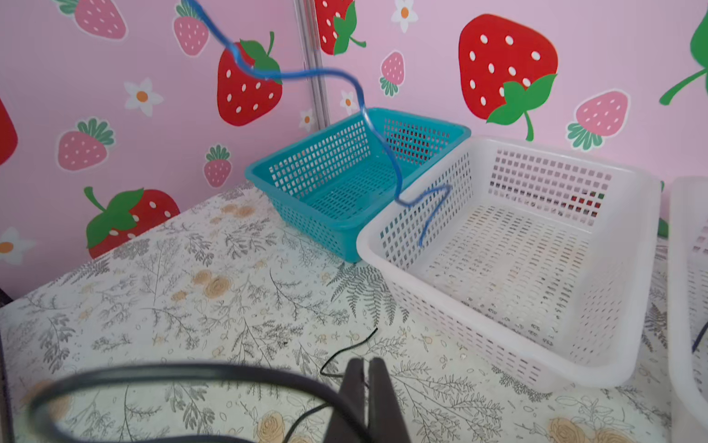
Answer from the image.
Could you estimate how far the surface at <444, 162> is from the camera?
18.7 inches.

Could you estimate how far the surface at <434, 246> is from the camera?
18.6 inches.

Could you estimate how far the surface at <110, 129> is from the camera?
22.4 inches.

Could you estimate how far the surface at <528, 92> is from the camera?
20.2 inches.

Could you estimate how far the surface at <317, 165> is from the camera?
24.8 inches.

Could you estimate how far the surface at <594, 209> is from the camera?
17.7 inches.

